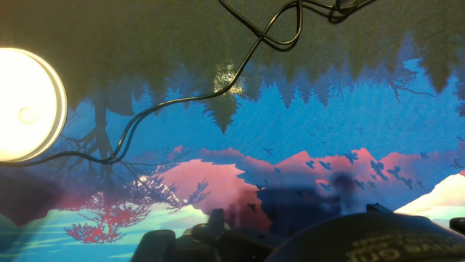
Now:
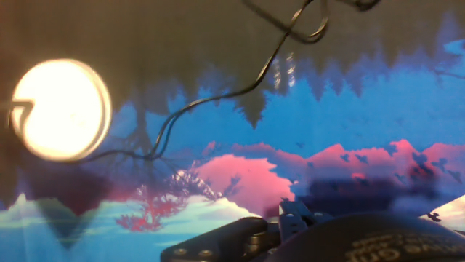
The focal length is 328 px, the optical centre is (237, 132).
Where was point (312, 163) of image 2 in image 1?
[280, 169]
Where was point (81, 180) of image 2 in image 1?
[25, 184]
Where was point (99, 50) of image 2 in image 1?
[55, 42]
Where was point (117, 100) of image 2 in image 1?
[74, 96]
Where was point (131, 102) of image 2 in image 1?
[91, 100]
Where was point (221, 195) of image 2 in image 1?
[186, 202]
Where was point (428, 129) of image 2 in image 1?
[385, 139]
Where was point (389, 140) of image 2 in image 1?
[351, 148]
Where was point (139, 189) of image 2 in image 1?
[94, 197]
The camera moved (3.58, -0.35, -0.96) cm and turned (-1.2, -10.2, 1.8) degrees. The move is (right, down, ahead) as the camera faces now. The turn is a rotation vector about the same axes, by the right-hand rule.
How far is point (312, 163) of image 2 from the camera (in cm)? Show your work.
In image 1: (280, 169)
Lens distortion: small
With the camera's turn undone = (280, 169) rotated by (1.2, 10.2, -1.8) degrees = (342, 161)
Disparity in x = 342 - 312 = 30 px
Pixels from centre = 342 - 237 = 105 px
Depth = (focal length × move right - pixels from centre × move ahead) / disparity = (328 × 3.58 - 105 × (-0.96)) / 30 = (1174.24 - (-100.8)) / 30 = 1275.04 / 30 = 42.5 cm
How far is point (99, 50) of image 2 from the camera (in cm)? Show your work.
In image 1: (55, 42)
Lens distortion: small
With the camera's turn undone = (55, 42) rotated by (1.2, 10.2, -1.8) degrees = (122, 46)
Disparity in x = 122 - 99 = 23 px
Pixels from centre = 122 - 237 = -115 px
Depth = (focal length × move right - pixels from centre × move ahead) / disparity = (328 × 3.58 - (-115) × (-0.96)) / 23 = (1174.24 - 110.4) / 23 = 1063.84 / 23 = 46.3 cm
